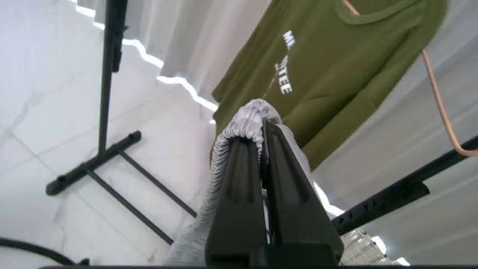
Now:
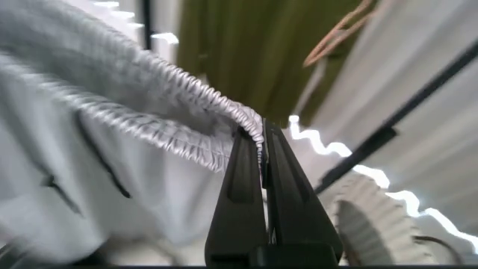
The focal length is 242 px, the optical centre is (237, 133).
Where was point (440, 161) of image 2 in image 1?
[413, 211]
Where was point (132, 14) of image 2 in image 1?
[95, 14]
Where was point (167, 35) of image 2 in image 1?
[134, 44]
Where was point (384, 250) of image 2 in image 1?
out of view
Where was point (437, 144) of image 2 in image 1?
hidden
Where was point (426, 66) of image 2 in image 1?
[409, 113]
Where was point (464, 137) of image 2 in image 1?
[439, 188]
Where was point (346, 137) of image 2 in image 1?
[320, 178]
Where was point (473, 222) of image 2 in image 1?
out of view
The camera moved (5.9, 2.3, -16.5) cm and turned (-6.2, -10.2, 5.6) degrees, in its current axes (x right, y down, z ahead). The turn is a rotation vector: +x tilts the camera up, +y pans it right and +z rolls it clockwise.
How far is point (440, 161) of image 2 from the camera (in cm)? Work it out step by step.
Same point in image 1: (413, 211)
Lens distortion: small
Corrected for the turn = (413, 211) rotated by (6.2, 10.2, -5.6) degrees = (490, 171)
Parallax in x = 490 - 440 = 50 px
Pixels from centre = 490 - 237 = 253 px
Depth = (focal length * move right - pixels from centre * move ahead) / parallax = (242 * 5.9 - 253 * (-16.5)) / 50 = (1427.8 - (-4174.5)) / 50 = 5602.3 / 50 = 112.0 cm
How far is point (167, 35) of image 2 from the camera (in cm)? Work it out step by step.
Same point in image 1: (134, 44)
Lens distortion: small
Corrected for the turn = (134, 44) rotated by (6.2, 10.2, -5.6) degrees = (169, 28)
Parallax in y = 28 - 35 = -7 px, too small to triangulate
Depth by eye ~ 163.9 cm
